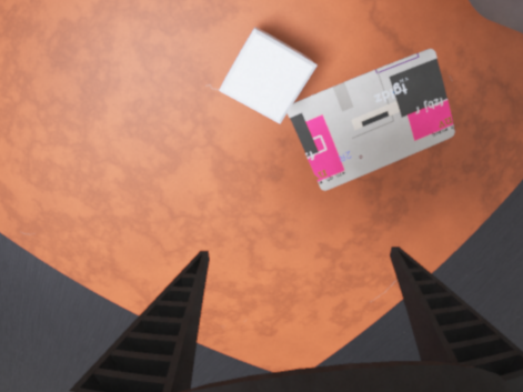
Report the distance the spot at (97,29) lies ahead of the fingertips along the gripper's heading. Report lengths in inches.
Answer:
That'd be 3 in.
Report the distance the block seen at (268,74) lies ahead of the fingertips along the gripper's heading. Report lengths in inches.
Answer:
That'd be 2 in.
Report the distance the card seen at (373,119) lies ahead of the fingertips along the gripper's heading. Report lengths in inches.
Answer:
That'd be 3 in.
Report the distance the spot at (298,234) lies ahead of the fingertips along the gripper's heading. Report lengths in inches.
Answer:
That'd be 3 in.
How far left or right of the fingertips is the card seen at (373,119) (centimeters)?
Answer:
Approximately 4 cm right.
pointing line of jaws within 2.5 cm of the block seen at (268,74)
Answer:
No
